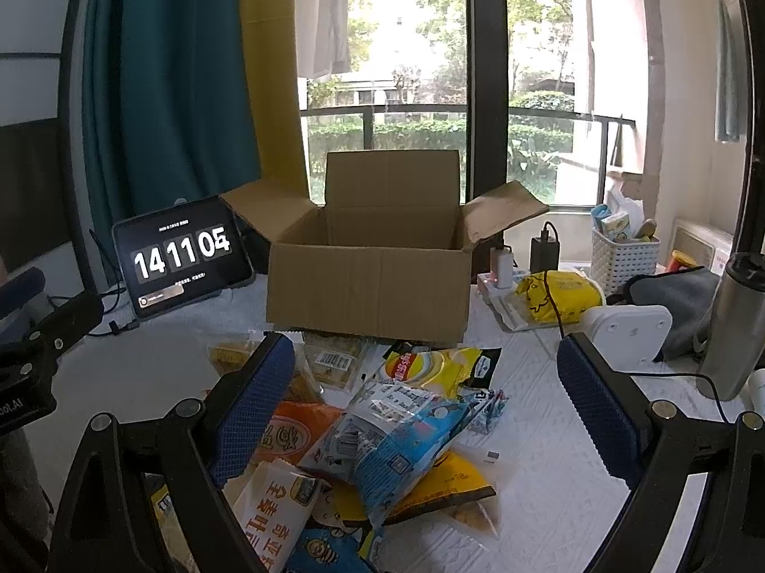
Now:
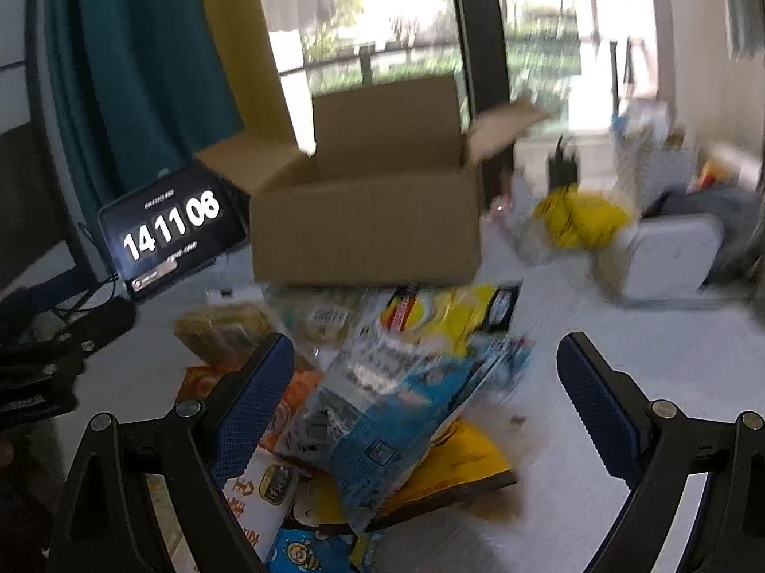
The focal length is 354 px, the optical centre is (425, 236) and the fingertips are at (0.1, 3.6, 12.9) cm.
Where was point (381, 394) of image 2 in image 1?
[401, 422]
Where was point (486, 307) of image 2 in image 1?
[472, 366]
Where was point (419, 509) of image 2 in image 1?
[420, 511]
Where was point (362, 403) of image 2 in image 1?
[387, 427]
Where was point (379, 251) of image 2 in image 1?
[382, 310]
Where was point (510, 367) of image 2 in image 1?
[488, 415]
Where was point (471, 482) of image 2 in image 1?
[461, 492]
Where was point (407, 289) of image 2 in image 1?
[403, 345]
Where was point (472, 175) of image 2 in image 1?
[468, 252]
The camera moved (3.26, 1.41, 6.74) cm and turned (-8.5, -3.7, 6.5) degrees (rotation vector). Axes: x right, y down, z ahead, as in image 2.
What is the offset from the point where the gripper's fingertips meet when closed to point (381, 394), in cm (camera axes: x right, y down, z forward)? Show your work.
Same point in image 1: (401, 422)
Lens distortion: large, but it mostly cancels out here
Without the rotation = (401, 422) rotated by (8.5, 3.7, -6.5) degrees = (442, 360)
Shift in x = 442 - 381 = 61 px
Pixels from centre = 442 - 425 = 17 px
Depth = (focal length × move right - pixels from centre × move ahead) / shift = (354 × 3.26 - 17 × 6.74) / 61 = (1154.04 - 114.58) / 61 = 1039.46 / 61 = 17.0 cm
Right of the camera ≈ -2.3 cm
Down from the camera ≈ 8.2 cm
Offset = (right, down, depth) - fingertips = (-2.3, 8.2, 17.0) - (0.1, 3.6, 12.9) = (-2.4, 4.6, 4.1) cm
Would the fingertips close on that exact spot? no
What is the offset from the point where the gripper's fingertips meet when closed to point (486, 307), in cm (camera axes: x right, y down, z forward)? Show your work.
Same point in image 1: (472, 366)
Lens distortion: too large to triangulate
Depth by eye ≈ 30.9 cm
Right of the camera ≈ 5.5 cm
Down from the camera ≈ 6.4 cm
Offset = (right, down, depth) - fingertips = (5.5, 6.4, 30.9) - (0.1, 3.6, 12.9) = (5.4, 2.8, 18.0) cm
Would the fingertips close on that exact spot? no
